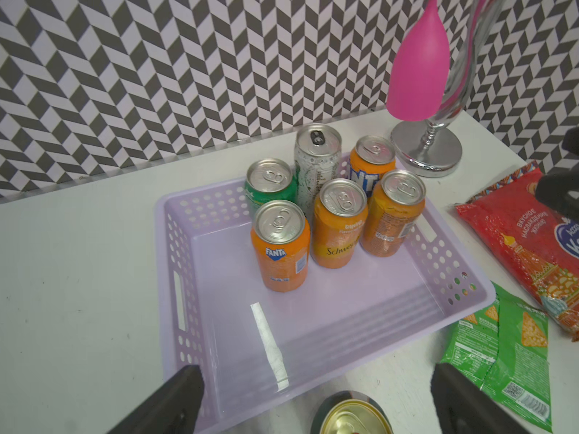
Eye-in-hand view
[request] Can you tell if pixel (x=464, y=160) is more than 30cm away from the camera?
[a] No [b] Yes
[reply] [b]
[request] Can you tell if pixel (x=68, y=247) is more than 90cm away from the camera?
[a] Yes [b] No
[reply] [b]
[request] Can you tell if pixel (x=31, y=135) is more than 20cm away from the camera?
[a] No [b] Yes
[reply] [b]
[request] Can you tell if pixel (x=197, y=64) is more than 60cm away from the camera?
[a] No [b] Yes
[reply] [a]
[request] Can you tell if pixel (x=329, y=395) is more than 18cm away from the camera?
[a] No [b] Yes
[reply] [b]
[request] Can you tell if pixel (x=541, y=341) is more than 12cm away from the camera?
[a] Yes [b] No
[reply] [a]
